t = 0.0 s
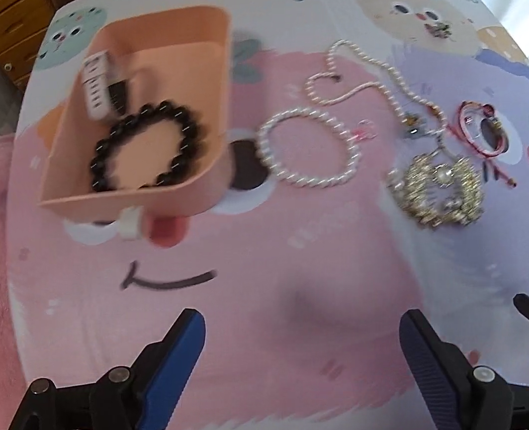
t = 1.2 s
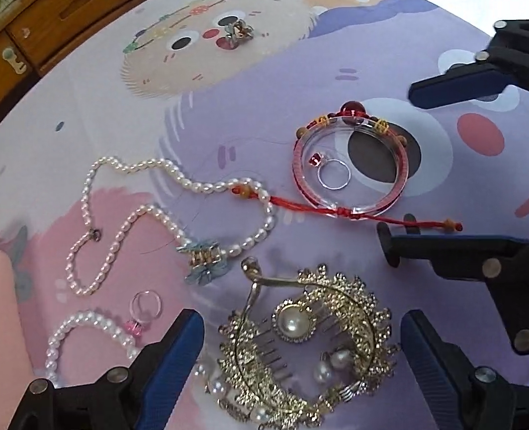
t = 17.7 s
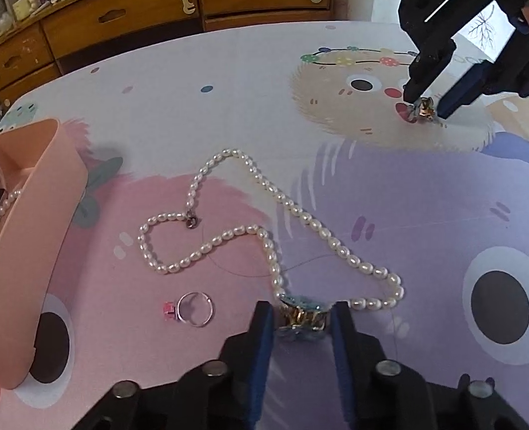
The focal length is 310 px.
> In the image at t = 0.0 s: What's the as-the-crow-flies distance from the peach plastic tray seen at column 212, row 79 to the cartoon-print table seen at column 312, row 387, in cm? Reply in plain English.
25.7 centimeters or so.
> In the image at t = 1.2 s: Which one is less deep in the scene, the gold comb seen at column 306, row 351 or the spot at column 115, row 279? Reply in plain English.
The gold comb seen at column 306, row 351.
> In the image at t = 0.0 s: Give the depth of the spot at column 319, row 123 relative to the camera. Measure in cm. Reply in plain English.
23.7 centimeters.
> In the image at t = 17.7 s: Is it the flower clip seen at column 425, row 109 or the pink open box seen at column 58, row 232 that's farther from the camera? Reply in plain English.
The more distant is the flower clip.
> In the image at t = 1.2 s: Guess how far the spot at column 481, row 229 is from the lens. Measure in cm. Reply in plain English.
The camera is 12.7 centimeters from the spot at column 481, row 229.
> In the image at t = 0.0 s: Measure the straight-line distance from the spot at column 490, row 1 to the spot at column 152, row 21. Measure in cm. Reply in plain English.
51.5 centimeters
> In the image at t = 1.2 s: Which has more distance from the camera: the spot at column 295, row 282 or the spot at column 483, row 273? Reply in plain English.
The spot at column 295, row 282 sits farther back.
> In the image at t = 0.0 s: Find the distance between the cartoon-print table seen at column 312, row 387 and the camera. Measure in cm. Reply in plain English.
The depth is 18.1 centimeters.
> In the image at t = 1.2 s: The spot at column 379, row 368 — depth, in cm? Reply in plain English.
Roughly 10.8 centimeters from the viewpoint.
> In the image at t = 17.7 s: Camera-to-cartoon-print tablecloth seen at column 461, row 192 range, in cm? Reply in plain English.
It's 16.0 centimeters away.
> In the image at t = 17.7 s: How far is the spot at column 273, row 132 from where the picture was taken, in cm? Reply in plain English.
Its depth is about 20.2 centimeters.
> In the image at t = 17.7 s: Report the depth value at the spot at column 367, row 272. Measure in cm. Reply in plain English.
Roughly 13.7 centimeters.
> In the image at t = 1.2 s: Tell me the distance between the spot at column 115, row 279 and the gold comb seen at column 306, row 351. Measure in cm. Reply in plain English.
They're about 10.8 centimeters apart.
